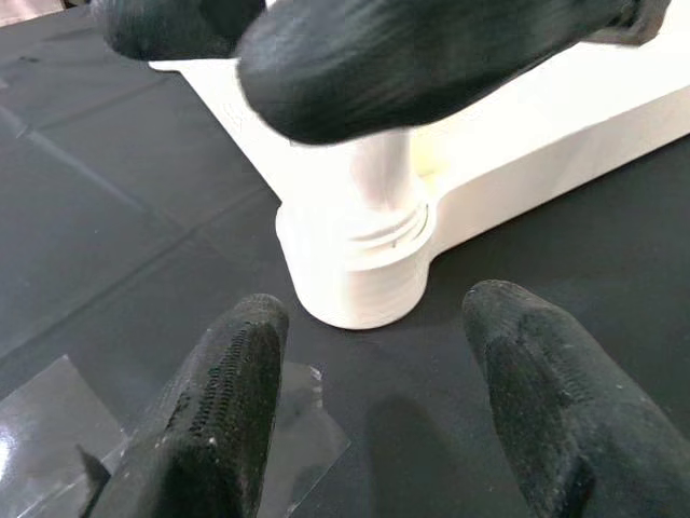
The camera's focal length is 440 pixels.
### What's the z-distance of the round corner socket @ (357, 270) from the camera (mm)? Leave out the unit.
147

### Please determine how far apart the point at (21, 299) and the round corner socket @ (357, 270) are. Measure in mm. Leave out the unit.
157

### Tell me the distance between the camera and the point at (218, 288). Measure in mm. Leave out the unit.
195

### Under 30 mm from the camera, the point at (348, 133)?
no

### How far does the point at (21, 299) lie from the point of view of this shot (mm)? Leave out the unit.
194

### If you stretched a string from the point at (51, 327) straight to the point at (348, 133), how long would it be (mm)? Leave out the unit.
177

